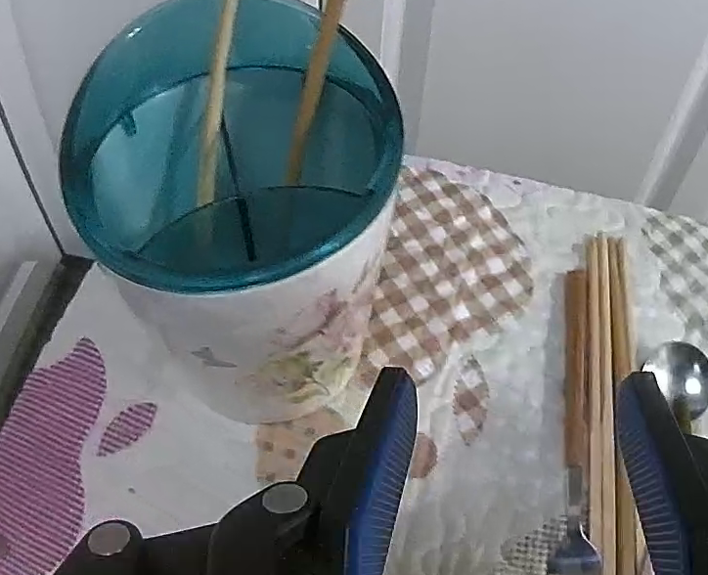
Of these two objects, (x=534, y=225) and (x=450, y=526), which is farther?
(x=534, y=225)

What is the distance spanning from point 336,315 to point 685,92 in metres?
0.450

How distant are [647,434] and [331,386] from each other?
0.575ft

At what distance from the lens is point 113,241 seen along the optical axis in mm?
190

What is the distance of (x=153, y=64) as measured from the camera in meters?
0.217

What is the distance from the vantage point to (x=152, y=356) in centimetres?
28.4

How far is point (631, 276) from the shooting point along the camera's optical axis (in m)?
0.306

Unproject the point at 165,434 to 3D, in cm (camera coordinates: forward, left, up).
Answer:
(25.9, 8.7, -6.6)

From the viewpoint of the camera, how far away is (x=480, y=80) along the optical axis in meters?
0.521

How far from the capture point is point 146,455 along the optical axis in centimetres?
25.3

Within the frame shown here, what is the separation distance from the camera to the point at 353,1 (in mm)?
483

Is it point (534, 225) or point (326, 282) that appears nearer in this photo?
point (326, 282)

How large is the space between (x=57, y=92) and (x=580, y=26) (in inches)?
23.01

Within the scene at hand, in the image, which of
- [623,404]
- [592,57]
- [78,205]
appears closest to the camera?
[623,404]

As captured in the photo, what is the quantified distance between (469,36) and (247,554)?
19.56 inches

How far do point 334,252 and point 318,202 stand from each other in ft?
0.112

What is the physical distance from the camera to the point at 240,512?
84 millimetres

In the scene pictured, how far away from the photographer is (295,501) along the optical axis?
8.6 centimetres

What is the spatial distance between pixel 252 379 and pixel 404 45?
39.0 cm

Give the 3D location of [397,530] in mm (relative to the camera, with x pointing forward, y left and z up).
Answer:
(232, -13, -98)

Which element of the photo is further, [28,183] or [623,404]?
[28,183]

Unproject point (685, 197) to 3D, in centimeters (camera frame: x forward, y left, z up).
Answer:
(57.5, -35.6, 9.7)

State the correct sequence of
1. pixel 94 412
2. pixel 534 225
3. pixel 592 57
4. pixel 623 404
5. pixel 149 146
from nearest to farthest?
1. pixel 623 404
2. pixel 149 146
3. pixel 94 412
4. pixel 534 225
5. pixel 592 57
